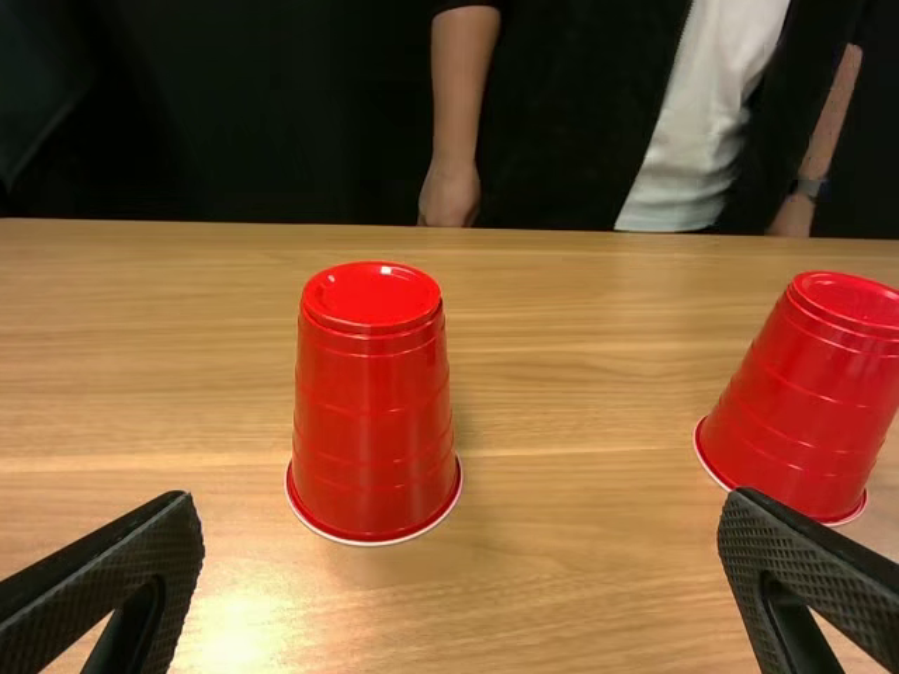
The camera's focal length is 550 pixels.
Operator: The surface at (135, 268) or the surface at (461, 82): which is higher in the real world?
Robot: the surface at (461, 82)
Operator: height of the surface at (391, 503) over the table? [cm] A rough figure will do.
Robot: 2 cm
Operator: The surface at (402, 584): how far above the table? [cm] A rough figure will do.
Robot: 0 cm
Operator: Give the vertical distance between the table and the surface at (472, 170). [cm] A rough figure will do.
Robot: 5 cm
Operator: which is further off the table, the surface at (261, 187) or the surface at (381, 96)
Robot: the surface at (381, 96)
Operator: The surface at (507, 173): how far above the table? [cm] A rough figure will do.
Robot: 5 cm
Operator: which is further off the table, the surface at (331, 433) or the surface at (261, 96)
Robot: the surface at (261, 96)
